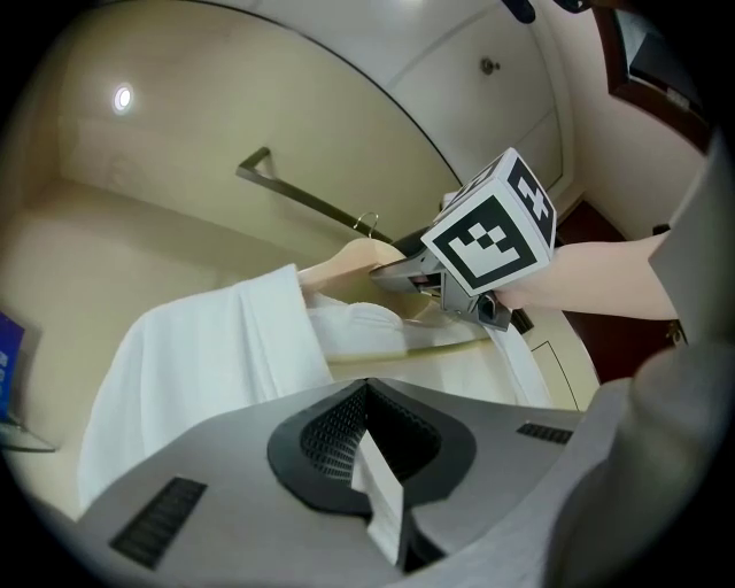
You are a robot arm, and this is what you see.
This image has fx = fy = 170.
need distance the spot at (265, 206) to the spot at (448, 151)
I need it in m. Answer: 0.656 m
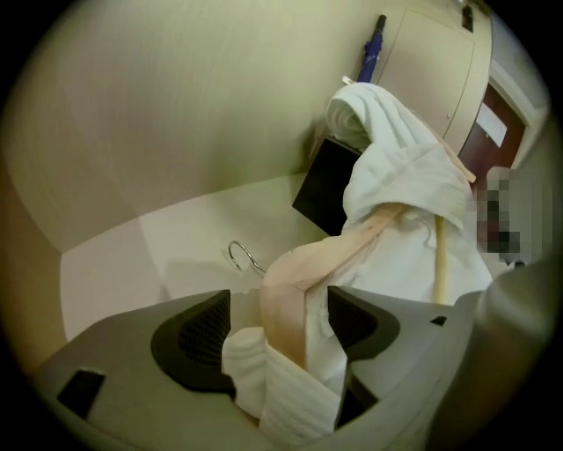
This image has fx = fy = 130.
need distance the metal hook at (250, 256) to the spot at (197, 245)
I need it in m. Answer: 0.095 m
